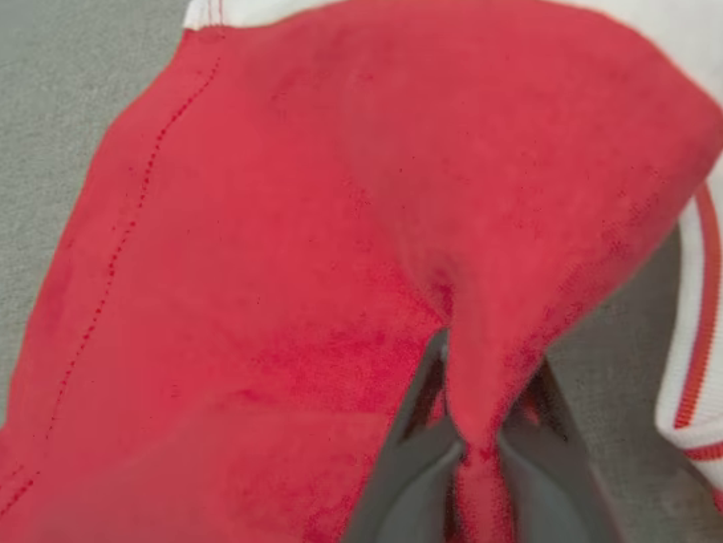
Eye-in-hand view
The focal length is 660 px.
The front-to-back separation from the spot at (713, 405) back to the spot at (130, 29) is 17.7 centimeters.
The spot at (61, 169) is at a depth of 26.9 centimeters.
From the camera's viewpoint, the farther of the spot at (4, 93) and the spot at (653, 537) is the spot at (4, 93).
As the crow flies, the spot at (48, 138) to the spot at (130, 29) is 5.9 centimeters.
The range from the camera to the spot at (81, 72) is 29.5 centimeters.
